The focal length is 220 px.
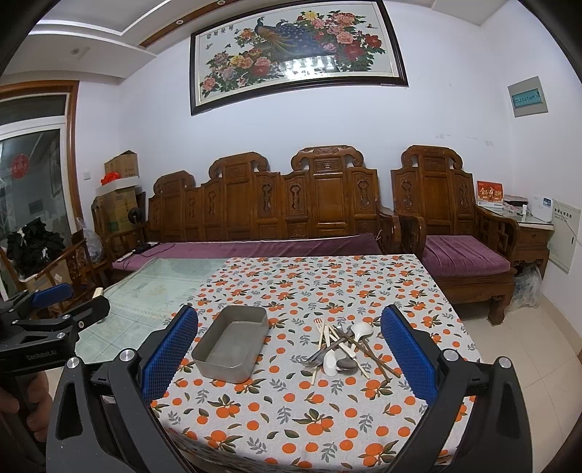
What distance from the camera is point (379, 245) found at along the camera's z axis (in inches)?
51.90

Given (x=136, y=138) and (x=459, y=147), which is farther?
(x=136, y=138)

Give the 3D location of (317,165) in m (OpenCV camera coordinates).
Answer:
(0.203, -0.581, 1.537)

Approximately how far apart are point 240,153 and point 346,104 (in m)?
0.913

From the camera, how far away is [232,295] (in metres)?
0.722

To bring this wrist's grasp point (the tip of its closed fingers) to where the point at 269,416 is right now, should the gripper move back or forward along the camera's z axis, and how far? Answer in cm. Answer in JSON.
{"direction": "forward", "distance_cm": 17.5}

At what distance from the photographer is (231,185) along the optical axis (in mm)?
1712

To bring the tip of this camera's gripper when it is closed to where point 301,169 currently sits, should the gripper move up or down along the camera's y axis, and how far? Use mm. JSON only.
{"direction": "up", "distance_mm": 597}

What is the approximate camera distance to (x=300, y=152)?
1538 millimetres

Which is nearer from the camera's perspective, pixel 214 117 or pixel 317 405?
pixel 317 405

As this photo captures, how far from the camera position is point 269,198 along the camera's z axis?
1.649m

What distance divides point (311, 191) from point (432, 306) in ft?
3.965

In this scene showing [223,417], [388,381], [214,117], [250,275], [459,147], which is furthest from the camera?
[214,117]

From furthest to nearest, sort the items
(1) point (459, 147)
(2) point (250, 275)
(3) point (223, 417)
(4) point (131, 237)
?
(4) point (131, 237) → (1) point (459, 147) → (2) point (250, 275) → (3) point (223, 417)

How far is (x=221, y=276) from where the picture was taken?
87.0cm

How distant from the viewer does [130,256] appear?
1.556 meters

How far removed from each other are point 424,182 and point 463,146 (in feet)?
1.685

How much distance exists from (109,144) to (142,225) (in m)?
1.221

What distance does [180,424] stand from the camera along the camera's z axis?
27.3 cm

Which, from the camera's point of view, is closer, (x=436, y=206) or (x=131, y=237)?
(x=436, y=206)

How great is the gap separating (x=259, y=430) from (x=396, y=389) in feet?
0.837

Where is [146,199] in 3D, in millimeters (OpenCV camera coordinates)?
(-1525, -496, 2009)

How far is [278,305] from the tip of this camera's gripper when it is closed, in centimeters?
53.6

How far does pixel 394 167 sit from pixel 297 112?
828 mm

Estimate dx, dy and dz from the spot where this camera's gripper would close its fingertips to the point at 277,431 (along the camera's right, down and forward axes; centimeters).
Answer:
(-2.1, 26.8, 14.5)

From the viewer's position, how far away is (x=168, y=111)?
5.456 feet

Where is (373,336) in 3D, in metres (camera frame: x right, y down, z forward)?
(0.197, 0.214, 0.471)
